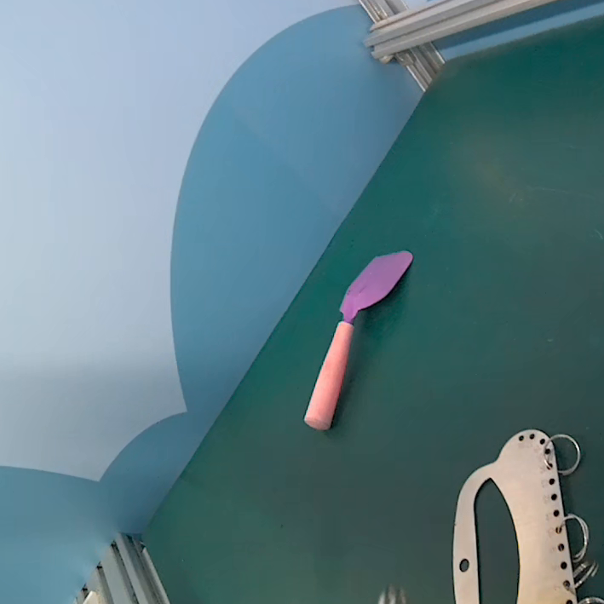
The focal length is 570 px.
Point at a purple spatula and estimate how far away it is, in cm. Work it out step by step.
Position in the image: (382, 273)
Endpoints: (306, 423), (390, 254)
Size in the image = sqrt((390 - 306)^2 + (423 - 254)^2) = 189 px
Physical size ≈ 19.7 cm
Depth = focal length * physical size / size in the image = 570 * 19.7 / 189 = 59.4 cm
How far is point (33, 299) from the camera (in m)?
0.62
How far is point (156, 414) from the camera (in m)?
0.72
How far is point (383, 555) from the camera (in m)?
0.43
